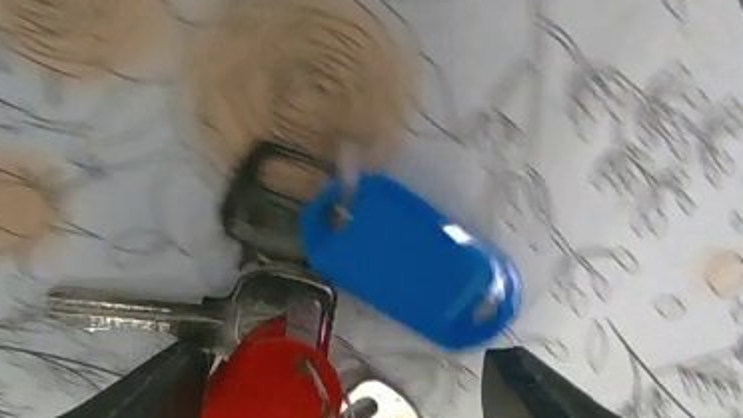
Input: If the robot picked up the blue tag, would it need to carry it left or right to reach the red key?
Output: left
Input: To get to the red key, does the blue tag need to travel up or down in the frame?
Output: down
